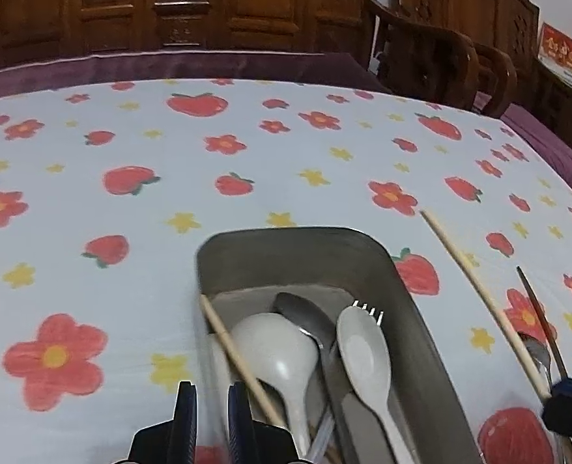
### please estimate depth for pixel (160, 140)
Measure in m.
Looks like 0.419 m.

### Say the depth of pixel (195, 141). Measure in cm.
The depth is 42.5 cm.

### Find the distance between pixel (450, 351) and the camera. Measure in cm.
Depth: 27.0 cm.

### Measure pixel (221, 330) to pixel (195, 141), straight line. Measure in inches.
Roughly 10.5 in in a straight line.

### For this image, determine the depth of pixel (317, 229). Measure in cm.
Pixel (317, 229) sits about 25.9 cm away.

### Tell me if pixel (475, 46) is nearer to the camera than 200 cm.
yep

